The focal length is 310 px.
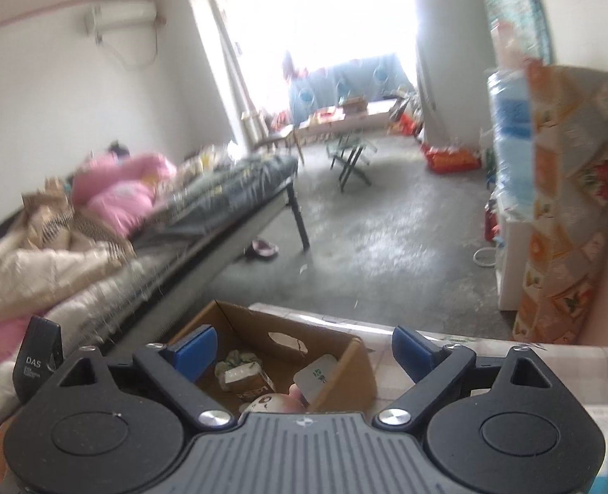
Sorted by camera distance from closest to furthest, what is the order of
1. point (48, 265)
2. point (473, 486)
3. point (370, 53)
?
point (473, 486) < point (48, 265) < point (370, 53)

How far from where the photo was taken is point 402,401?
6.8cm

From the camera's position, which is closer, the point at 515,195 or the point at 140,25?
the point at 515,195

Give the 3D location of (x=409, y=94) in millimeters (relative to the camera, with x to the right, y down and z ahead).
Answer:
(1085, -1588, 2797)

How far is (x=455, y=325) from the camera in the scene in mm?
886

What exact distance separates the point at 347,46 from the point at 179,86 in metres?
1.90

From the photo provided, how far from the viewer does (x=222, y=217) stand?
98.1cm

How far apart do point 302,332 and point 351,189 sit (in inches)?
71.63

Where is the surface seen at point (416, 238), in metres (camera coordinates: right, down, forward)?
(0.521, -0.043, 1.375)

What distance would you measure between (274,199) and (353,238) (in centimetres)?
45.1

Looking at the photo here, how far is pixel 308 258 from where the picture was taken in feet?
4.89

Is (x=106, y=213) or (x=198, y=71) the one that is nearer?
(x=106, y=213)

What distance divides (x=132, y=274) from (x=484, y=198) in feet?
5.52

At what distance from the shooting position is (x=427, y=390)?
0.07m

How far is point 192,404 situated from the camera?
0.212 feet

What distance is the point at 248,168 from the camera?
1178mm

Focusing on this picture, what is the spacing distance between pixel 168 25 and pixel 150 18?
0.23 meters

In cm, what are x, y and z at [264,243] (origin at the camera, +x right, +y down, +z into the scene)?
(-21.5, -1.9, 168.4)

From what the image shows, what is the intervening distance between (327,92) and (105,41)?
102.94 inches

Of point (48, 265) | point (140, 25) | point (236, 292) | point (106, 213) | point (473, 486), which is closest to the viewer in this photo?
point (473, 486)

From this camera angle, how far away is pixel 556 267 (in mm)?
473

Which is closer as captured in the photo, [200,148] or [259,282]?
[259,282]

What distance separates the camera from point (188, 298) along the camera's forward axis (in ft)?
3.22
